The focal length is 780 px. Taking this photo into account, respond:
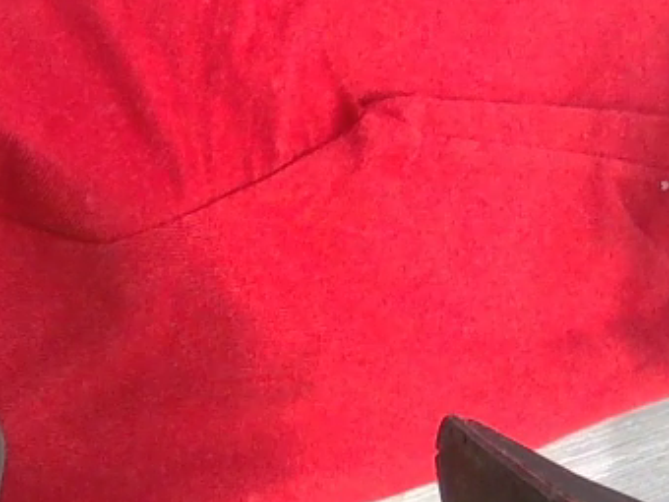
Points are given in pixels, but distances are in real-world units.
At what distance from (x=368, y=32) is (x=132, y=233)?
0.089 meters

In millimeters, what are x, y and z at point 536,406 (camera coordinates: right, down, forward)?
(66, 51, 259)

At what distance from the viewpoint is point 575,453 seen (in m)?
0.285

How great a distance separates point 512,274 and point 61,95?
15.5 centimetres

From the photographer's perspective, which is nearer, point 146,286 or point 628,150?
point 146,286

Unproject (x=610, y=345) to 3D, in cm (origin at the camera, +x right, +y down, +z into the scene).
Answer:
(9.8, 3.5, 28.9)

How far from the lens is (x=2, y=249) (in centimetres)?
14.3

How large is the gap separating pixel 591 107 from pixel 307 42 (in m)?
0.129

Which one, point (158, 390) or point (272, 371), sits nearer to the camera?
point (158, 390)

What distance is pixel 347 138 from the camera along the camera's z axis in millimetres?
204

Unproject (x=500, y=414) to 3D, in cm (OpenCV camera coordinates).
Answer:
(5.2, 5.2, 24.7)

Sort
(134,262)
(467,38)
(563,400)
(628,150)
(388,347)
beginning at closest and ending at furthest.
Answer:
(134,262)
(388,347)
(467,38)
(563,400)
(628,150)

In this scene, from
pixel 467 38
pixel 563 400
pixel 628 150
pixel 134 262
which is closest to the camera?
pixel 134 262

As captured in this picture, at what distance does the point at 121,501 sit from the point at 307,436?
2.13 inches

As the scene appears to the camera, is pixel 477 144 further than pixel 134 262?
Yes

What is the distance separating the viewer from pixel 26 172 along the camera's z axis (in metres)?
0.145

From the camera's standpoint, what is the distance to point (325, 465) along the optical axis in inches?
7.86

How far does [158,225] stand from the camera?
0.166 m

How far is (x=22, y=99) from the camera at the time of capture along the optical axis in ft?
0.475

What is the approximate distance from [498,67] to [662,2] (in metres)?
0.104

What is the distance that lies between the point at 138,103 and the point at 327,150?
0.054 meters

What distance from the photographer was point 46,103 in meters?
0.148

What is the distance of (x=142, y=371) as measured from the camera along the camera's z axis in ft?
0.534
